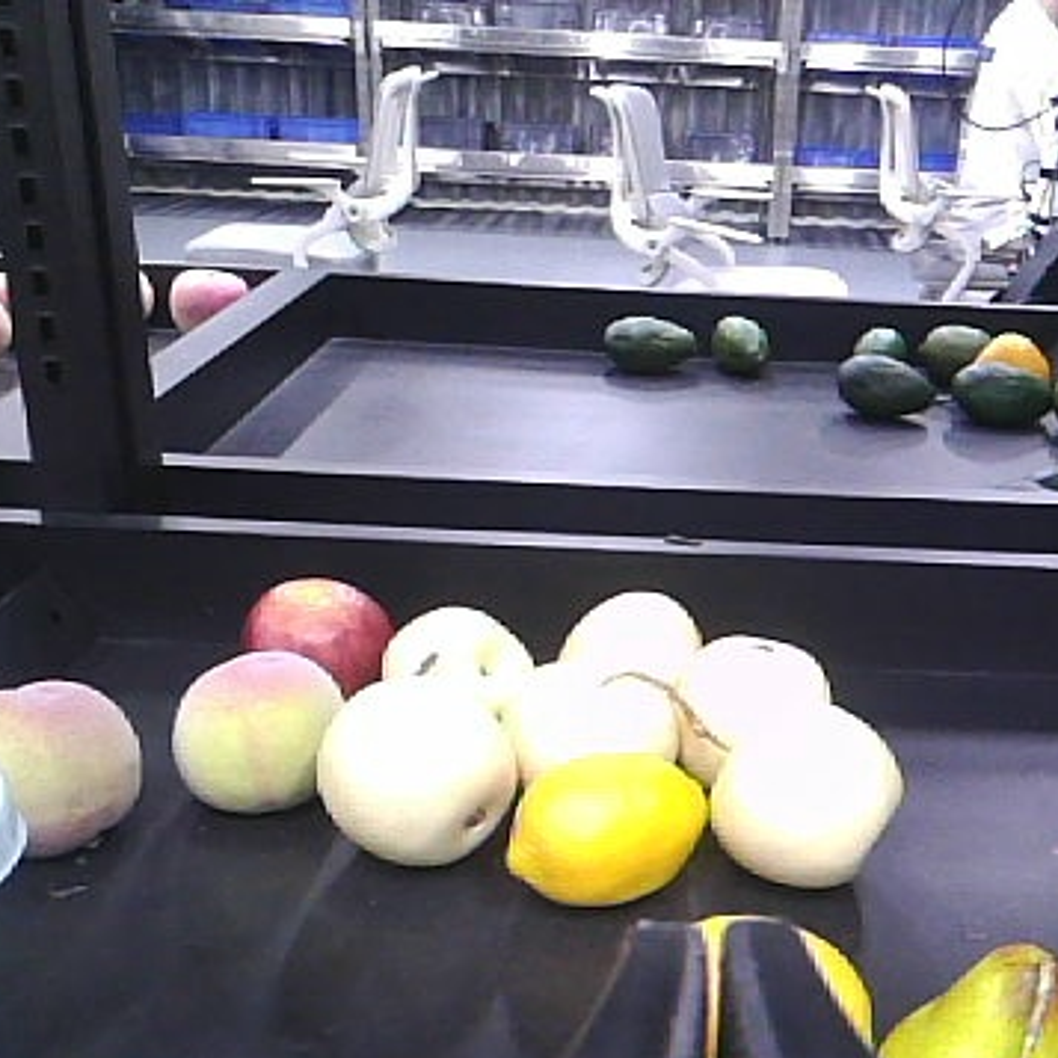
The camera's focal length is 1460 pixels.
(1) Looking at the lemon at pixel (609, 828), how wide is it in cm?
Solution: 8.3
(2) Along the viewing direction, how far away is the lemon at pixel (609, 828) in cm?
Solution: 60.5
